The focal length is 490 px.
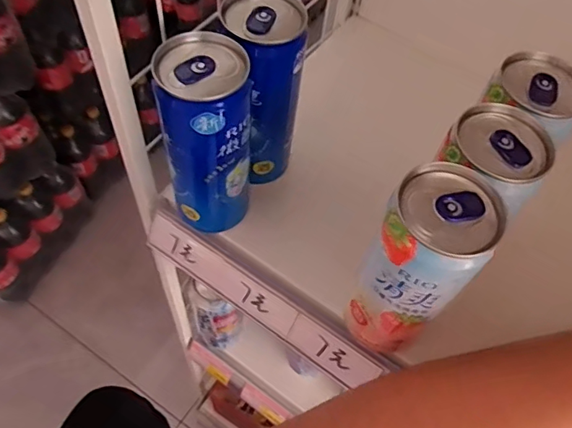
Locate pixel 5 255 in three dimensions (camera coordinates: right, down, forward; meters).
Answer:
(-0.588, 0.088, 1.037)

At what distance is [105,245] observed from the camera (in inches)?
49.75

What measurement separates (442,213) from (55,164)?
1.077 m

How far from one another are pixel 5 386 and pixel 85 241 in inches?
14.68

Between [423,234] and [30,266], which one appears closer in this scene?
[423,234]

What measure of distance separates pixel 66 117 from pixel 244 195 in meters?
0.866

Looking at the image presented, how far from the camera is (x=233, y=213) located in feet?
1.219

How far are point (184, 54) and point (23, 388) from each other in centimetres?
114.9

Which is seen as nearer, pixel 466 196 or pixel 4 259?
pixel 466 196

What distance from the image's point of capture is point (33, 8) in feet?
2.696

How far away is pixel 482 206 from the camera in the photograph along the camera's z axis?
0.779ft

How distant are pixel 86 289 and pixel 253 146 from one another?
1.025m

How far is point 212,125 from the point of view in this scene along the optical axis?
0.898 feet

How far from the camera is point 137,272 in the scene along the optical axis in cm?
126.7

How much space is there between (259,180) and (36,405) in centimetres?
108.6

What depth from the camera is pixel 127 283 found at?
1265 mm

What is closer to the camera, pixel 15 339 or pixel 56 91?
pixel 56 91

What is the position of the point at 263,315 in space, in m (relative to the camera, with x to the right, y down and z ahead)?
(-0.017, 0.078, 0.381)

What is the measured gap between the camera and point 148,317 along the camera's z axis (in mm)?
1271

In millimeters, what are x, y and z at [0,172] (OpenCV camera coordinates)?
(-567, -83, 980)

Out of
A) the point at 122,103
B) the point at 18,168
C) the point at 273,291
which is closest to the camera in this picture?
the point at 122,103

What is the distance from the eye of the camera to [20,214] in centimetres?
109.4

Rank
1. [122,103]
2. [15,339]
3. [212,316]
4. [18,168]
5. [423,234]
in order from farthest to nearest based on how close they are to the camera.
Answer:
[15,339] → [18,168] → [212,316] → [122,103] → [423,234]
